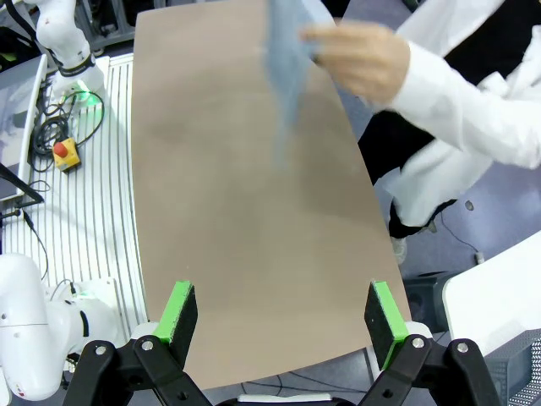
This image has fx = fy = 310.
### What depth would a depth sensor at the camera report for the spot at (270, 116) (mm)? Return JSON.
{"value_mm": 799}

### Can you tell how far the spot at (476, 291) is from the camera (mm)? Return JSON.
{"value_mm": 731}

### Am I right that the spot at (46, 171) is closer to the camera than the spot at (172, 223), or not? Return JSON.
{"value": false}

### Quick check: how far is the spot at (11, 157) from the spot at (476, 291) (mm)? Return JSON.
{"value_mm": 1505}

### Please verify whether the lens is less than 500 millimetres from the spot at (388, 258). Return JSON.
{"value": false}

